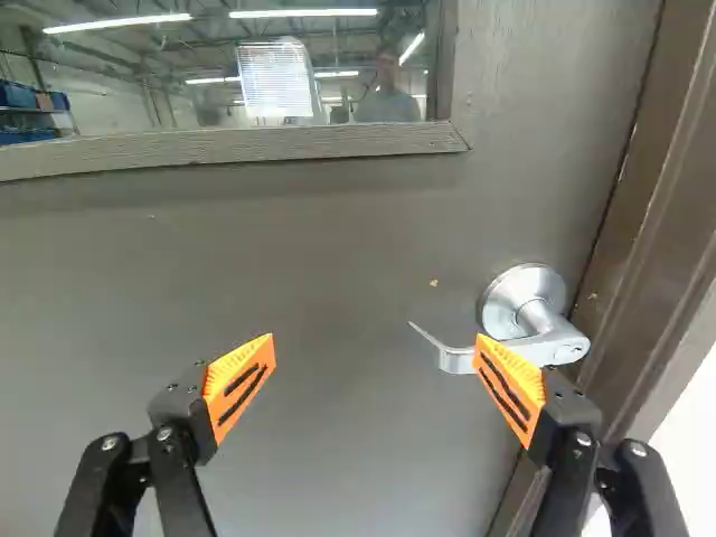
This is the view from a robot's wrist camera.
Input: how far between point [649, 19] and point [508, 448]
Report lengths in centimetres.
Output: 48.3
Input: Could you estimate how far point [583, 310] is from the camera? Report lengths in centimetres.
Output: 27.8
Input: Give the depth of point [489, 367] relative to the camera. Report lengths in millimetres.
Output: 160
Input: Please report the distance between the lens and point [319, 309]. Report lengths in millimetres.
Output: 264
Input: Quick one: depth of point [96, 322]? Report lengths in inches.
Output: 10.1
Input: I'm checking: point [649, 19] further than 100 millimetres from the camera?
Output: Yes
